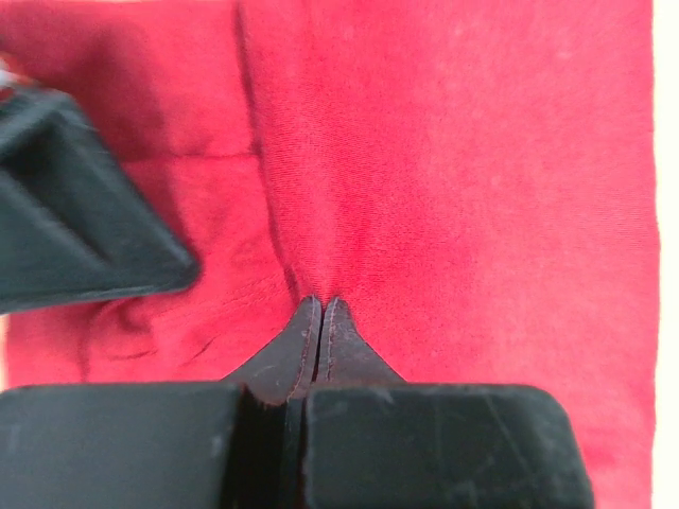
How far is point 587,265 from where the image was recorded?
172 millimetres

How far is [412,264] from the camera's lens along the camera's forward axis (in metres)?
0.169

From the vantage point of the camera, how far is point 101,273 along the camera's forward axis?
0.138 metres

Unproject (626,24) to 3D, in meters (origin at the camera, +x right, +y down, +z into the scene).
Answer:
(0.113, -0.094, 0.164)

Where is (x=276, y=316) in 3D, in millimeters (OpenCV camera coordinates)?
(-27, 23, 168)

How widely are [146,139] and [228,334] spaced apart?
8.3 centimetres

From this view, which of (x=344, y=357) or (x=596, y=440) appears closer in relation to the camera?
(x=344, y=357)

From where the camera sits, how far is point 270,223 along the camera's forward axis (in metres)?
0.166

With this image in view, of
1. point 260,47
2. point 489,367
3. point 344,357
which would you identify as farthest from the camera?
point 489,367

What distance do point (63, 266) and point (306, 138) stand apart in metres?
0.093

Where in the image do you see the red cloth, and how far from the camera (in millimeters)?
(446, 159), 165 millimeters

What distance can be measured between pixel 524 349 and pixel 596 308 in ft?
0.116

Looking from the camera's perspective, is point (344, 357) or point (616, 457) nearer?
point (344, 357)

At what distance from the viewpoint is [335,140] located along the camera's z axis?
0.160 metres

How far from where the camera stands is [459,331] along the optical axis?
0.172 m

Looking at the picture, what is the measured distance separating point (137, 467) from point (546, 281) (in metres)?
0.174

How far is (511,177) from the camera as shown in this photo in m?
0.167

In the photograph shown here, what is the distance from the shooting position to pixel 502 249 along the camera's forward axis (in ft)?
0.556
